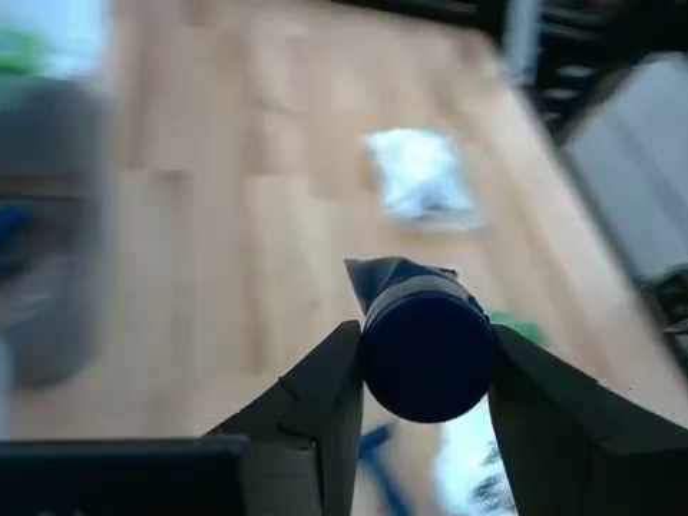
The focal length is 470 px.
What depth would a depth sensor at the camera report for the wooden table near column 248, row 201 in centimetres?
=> around 34.0 cm
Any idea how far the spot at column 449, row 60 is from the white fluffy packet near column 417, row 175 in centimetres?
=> around 23.9 cm
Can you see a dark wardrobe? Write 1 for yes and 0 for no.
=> 0
